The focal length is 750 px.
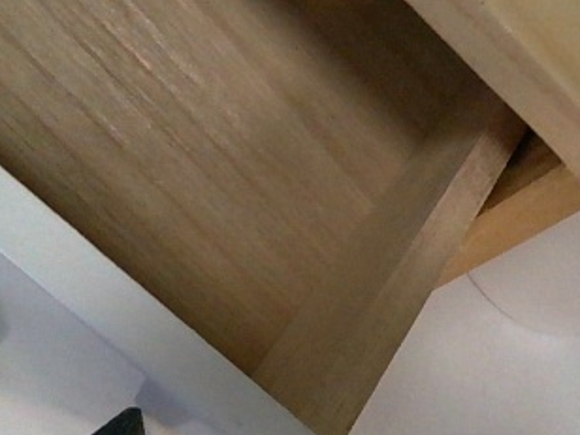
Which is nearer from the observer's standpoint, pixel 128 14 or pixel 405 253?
pixel 405 253

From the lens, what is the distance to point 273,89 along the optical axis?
21.2 cm

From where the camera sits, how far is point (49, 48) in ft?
0.622

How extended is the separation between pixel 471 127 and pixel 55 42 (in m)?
0.103

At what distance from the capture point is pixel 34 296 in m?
0.100

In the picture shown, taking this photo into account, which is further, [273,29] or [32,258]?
[273,29]

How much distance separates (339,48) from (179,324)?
0.146 metres

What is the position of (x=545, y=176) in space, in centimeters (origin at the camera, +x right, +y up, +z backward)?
(5.3, 0.9, -15.1)

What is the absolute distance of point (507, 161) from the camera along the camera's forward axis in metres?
0.169

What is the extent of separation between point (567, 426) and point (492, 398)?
5.3 cm

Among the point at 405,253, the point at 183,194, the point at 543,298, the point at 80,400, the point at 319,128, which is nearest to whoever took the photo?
the point at 80,400

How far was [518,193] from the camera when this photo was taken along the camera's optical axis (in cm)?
15.8

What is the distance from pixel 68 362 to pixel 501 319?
12.68 inches

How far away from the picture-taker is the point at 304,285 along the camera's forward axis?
0.197 metres

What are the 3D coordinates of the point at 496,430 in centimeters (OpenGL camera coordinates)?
(10.3, -10.7, -36.2)

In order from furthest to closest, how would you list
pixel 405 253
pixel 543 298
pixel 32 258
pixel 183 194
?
pixel 543 298, pixel 183 194, pixel 405 253, pixel 32 258

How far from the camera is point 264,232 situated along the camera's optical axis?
0.197m

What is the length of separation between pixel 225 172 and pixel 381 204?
0.043 metres

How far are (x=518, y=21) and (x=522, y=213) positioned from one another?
43 mm

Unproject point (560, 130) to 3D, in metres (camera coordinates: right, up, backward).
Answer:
(0.053, 0.017, -0.142)

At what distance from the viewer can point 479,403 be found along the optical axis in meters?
0.364

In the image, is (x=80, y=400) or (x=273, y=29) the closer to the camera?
(x=80, y=400)

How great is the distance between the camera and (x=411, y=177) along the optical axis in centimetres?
20.0
